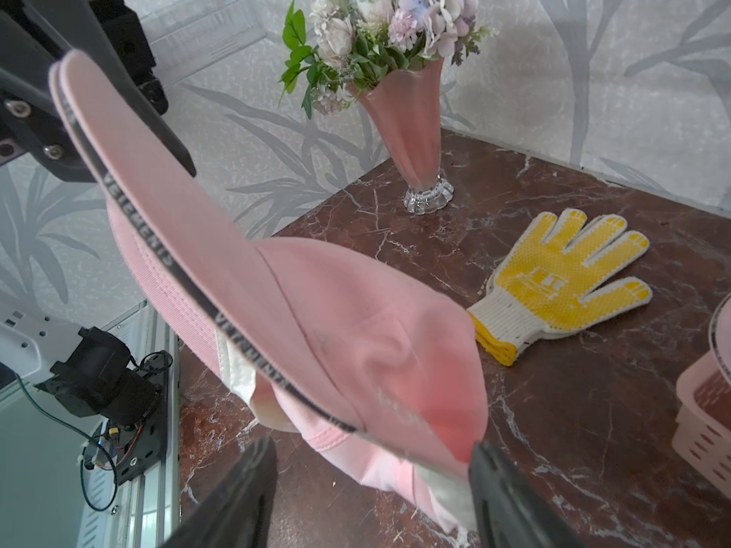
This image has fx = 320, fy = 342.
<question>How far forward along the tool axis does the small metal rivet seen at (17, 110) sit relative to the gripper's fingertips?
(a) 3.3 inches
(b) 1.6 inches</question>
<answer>a</answer>
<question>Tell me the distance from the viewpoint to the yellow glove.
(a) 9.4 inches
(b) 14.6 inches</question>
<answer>b</answer>
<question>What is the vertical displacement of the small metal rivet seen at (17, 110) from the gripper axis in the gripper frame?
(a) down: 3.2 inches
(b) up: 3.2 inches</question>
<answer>b</answer>
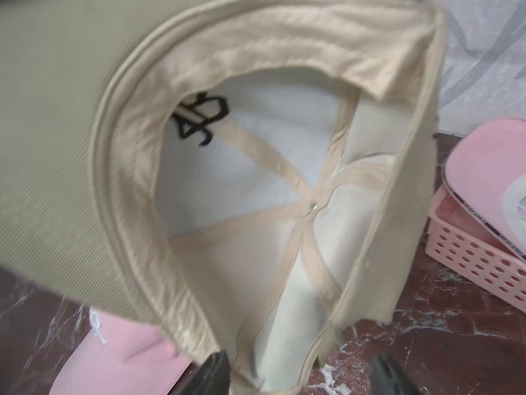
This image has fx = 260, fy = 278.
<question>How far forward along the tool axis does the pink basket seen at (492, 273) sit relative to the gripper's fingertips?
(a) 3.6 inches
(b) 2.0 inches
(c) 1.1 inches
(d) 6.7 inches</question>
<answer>d</answer>
